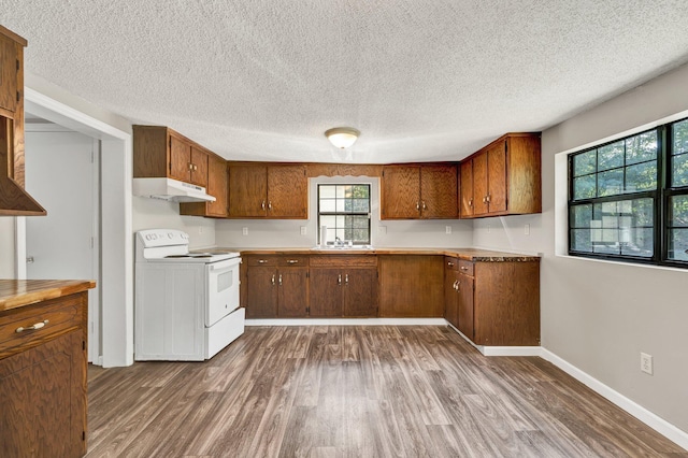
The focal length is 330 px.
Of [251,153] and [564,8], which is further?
[251,153]

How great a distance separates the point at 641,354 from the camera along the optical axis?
209cm

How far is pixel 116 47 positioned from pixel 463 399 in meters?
3.02

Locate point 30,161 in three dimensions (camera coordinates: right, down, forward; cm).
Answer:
(-272, -58, 284)

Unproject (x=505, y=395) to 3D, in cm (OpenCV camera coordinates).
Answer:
(118, 121, 238)

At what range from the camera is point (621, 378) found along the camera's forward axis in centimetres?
223

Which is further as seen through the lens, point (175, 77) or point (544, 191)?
point (544, 191)

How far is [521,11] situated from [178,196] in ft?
9.93

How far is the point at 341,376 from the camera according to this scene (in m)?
2.67

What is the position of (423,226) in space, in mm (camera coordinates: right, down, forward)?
(1163, -40, 4805)

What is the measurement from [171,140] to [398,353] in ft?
9.78

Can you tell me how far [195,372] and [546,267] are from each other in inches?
130

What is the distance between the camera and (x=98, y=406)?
223 centimetres

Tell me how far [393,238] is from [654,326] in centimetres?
307

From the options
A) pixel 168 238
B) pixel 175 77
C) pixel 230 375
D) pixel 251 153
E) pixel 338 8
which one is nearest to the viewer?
pixel 338 8

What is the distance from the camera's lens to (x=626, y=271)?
87.3 inches

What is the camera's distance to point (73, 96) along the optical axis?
232cm

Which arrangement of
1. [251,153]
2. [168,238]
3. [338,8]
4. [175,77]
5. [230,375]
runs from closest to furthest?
[338,8], [175,77], [230,375], [168,238], [251,153]

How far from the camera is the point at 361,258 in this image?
4.19m

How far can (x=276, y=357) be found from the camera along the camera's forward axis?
10.2 feet

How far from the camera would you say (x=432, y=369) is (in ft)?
9.29

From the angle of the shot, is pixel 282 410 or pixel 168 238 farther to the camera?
pixel 168 238

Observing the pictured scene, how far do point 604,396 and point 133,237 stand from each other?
3988mm
